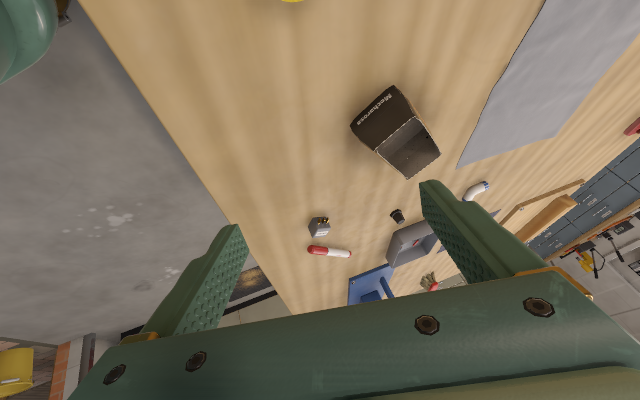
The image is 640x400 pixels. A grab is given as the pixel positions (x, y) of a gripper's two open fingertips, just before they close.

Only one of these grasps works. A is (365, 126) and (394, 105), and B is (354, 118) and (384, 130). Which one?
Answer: B

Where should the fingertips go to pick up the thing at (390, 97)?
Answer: [[350, 138], [411, 91]]

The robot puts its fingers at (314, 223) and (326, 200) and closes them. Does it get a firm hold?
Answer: No

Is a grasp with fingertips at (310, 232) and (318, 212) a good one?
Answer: Yes

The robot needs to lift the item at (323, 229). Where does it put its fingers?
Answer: [[305, 223], [330, 221]]

